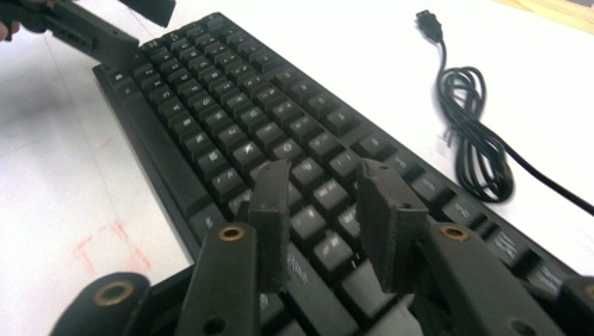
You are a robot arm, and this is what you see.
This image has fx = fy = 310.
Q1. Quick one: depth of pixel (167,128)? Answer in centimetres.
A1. 20.4 cm

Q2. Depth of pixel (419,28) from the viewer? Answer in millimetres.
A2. 287 mm

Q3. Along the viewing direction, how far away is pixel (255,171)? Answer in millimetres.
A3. 169 mm

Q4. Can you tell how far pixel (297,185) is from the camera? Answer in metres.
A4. 0.164 m

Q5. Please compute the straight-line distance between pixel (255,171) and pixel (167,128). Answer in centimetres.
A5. 7.8 cm

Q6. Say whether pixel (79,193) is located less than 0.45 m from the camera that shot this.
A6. Yes

